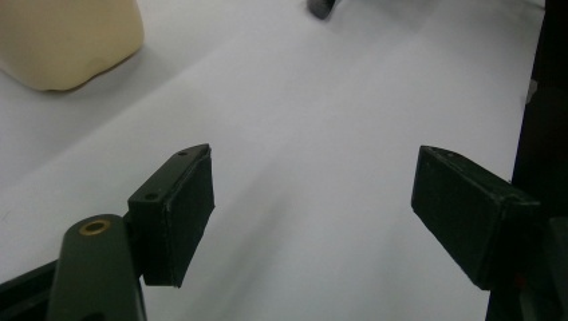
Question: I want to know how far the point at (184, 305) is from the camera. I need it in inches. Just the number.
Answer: 5.4

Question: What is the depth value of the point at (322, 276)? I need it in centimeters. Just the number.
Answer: 15.7

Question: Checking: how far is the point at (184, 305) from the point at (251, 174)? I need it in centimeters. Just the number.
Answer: 7.9

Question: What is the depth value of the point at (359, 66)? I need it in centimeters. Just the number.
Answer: 25.2

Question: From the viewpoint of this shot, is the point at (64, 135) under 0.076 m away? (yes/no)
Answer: no

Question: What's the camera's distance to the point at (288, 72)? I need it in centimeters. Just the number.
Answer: 23.1

